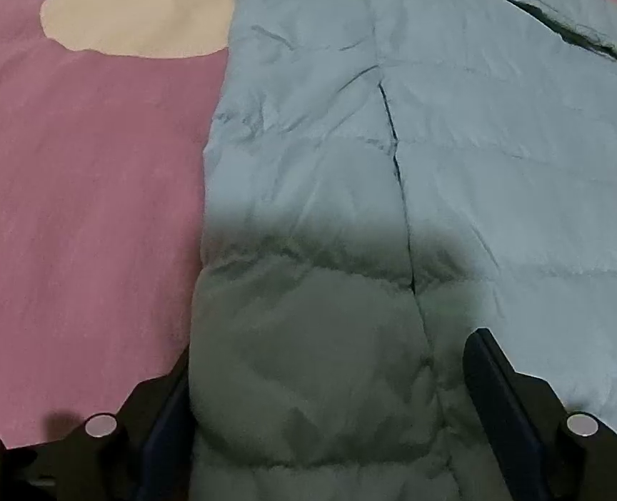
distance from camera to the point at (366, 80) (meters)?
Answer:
About 0.161 m.
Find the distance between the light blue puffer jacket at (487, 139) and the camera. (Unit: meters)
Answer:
Maybe 0.162 m.
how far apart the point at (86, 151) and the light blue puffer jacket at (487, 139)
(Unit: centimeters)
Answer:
About 15.0 cm.
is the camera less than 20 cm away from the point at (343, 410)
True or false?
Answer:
True.
